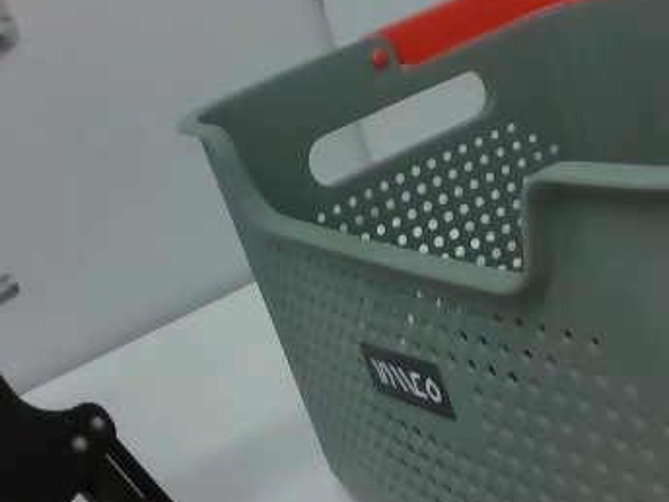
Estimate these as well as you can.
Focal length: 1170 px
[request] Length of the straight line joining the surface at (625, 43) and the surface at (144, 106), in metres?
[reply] roughly 0.403 metres
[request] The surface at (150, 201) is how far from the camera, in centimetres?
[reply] roughly 90.7 centimetres
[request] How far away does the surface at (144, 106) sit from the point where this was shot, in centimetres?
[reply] roughly 89.4 centimetres
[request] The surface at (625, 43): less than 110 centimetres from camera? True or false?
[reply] true
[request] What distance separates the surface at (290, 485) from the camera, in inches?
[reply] roughly 24.0 inches
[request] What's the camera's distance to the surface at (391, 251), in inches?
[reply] roughly 15.4 inches
